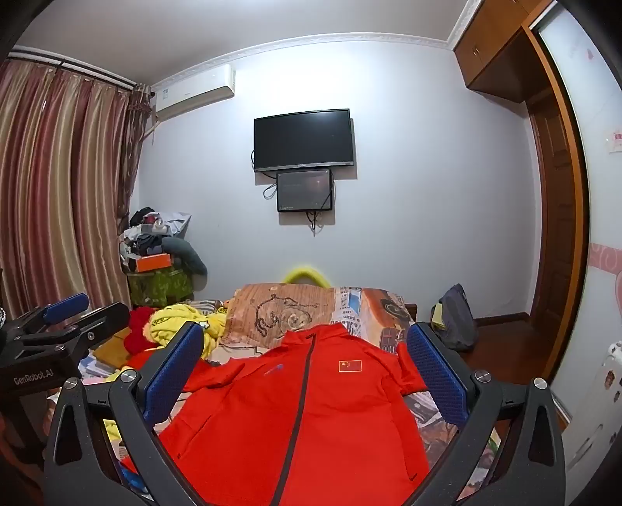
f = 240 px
From the viewpoint of this photo, pixel (377,76) is 1.39 meters away.
Pixel (315,132) lies at roughly 1.51 meters from the camera.
The range from the camera to pixel (224,319) is 0.85 meters.
From where the picture was taken, pixel (370,129) is about 1.50 meters away.
From pixel (231,324) to pixel (294,71) it is 1.86 meters.
The actual distance between pixel (370,129) and pixel (224,319) is close to 1.54 meters.
Pixel (231,324) appears at a camera distance of 0.83 meters.
